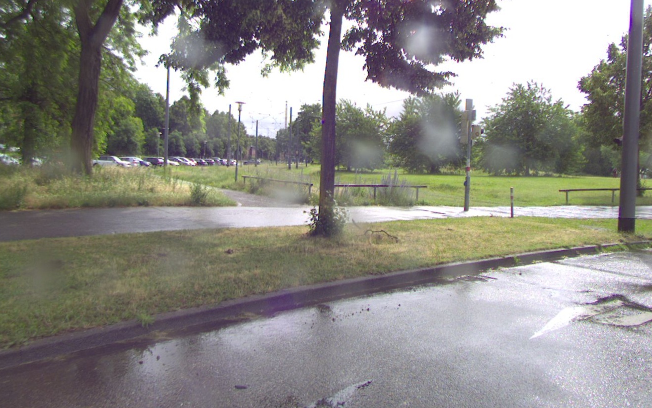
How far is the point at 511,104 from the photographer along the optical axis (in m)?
51.3

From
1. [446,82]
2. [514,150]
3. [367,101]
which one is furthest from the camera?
[367,101]

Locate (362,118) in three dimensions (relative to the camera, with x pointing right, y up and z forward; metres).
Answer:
(4.18, 9.61, 57.50)

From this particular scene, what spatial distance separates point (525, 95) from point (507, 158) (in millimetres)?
7007

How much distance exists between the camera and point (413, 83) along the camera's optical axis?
9.58m

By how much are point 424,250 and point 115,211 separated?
24.8ft

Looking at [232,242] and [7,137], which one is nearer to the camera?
[232,242]

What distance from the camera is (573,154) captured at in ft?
168

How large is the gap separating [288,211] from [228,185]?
10.9 meters

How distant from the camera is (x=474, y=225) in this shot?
40.1ft

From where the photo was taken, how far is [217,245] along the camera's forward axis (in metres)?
8.27

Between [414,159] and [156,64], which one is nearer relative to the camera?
[156,64]

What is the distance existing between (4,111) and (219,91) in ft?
49.8

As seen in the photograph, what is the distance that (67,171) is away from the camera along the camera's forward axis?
15641 mm

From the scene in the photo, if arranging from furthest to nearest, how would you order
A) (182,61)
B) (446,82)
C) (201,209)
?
1. (201,209)
2. (446,82)
3. (182,61)

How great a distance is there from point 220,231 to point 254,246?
1932 mm

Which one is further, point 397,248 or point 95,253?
point 397,248

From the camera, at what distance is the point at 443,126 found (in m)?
57.0

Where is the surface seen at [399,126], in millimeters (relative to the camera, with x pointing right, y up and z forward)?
(8340, 8588, 56917)

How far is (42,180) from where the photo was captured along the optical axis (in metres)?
14.6

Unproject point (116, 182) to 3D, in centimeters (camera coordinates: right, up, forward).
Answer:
(-627, 60, 1439)

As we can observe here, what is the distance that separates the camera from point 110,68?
20667 mm

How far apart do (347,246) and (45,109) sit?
20.3 meters
